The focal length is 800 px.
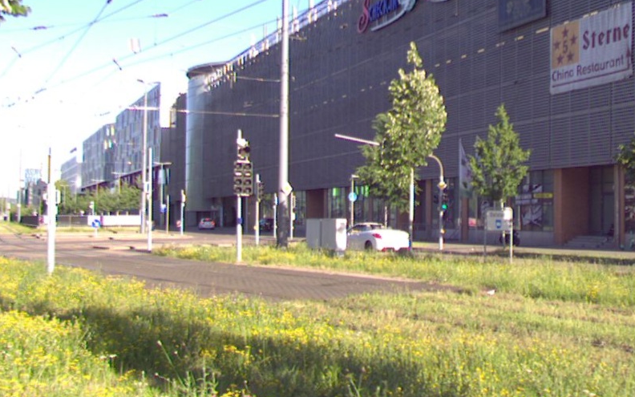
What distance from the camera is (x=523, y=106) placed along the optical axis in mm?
50590

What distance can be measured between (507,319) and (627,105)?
3285 cm

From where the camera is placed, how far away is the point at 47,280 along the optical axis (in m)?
17.8

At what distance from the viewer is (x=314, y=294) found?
16.5 meters

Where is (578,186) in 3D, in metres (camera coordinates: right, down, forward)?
(16.16, -0.73, 47.90)

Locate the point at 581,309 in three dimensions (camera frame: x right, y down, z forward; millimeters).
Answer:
(4583, 1875, 13425)

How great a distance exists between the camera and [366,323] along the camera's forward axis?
1216 centimetres

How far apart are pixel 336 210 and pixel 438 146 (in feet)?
177

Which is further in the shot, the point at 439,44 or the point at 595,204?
the point at 439,44

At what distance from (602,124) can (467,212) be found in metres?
15.2

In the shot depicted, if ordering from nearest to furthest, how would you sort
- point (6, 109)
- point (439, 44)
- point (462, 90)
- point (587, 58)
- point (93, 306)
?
point (93, 306)
point (6, 109)
point (587, 58)
point (462, 90)
point (439, 44)

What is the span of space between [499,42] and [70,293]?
43546 millimetres

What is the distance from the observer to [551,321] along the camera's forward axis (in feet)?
40.3

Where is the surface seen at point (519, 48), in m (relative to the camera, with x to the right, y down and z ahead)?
(13.11, -9.39, 50.62)

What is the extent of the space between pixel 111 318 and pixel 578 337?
246 inches

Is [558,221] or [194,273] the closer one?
[194,273]

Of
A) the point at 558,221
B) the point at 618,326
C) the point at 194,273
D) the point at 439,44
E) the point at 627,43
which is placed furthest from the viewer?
the point at 439,44

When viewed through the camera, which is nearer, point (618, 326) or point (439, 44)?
point (618, 326)

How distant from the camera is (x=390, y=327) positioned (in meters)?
11.8

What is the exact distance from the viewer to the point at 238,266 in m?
27.0

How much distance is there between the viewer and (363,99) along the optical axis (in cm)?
7266

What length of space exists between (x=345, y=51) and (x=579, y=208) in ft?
116

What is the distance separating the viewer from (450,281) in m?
18.6
